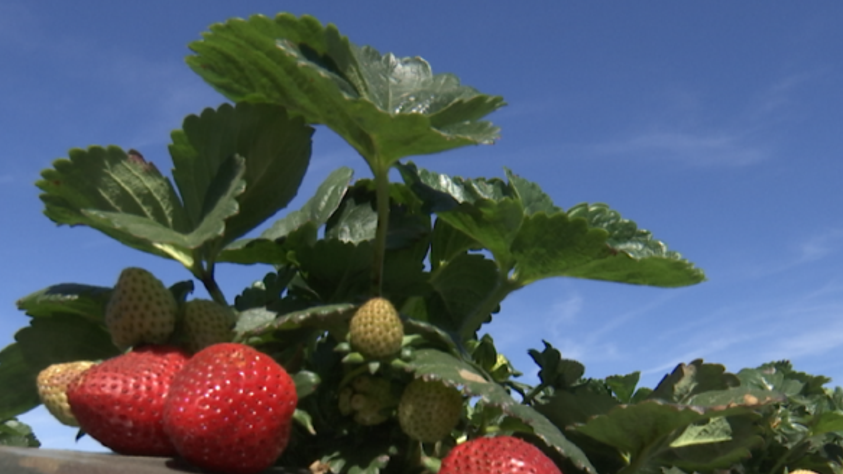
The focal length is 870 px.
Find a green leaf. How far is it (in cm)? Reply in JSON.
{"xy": [343, 87], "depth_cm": 25.1}
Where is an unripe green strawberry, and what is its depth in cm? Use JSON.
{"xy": [140, 309], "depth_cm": 25.6}
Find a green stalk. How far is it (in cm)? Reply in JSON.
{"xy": [379, 226], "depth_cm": 28.2}
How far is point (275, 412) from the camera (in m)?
0.242
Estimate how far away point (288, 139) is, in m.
0.271
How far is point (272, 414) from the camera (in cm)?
24.1
